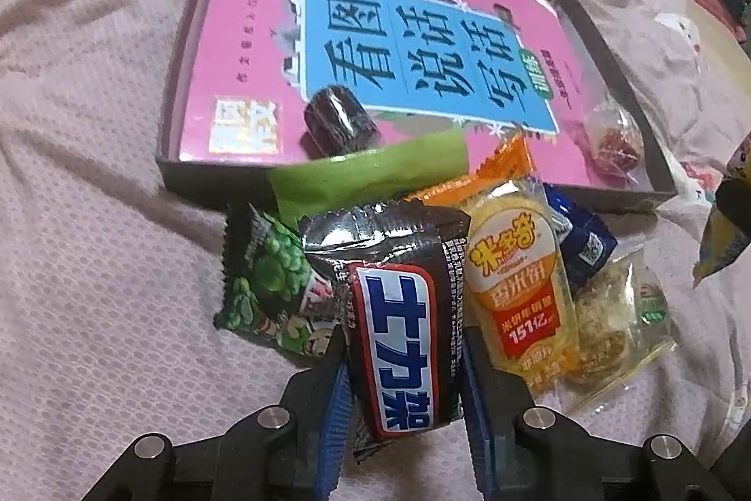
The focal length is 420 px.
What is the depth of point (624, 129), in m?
0.242
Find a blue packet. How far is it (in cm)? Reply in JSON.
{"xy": [584, 237], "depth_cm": 17.0}
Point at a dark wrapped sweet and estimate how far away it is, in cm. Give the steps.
Location: (339, 118)
Edge pixels: (311, 136), (365, 109)
Size in pixels = √((365 - 311)² + (136 - 109)²) = 60 px
True size ≈ 2.5 cm
Distance = focal length · true size / size in pixels = 420 · 2.5 / 60 = 17.5 cm
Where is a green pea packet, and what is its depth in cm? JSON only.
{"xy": [268, 291], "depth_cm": 13.7}
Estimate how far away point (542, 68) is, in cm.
29.0
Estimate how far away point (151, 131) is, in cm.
15.9
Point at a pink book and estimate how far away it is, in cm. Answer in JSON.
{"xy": [257, 50], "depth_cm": 19.8}
